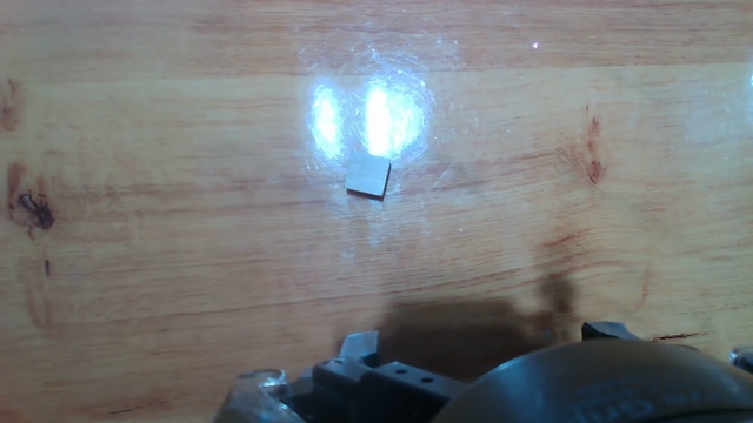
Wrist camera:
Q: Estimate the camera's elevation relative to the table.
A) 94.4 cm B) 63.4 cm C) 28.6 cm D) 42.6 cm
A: D
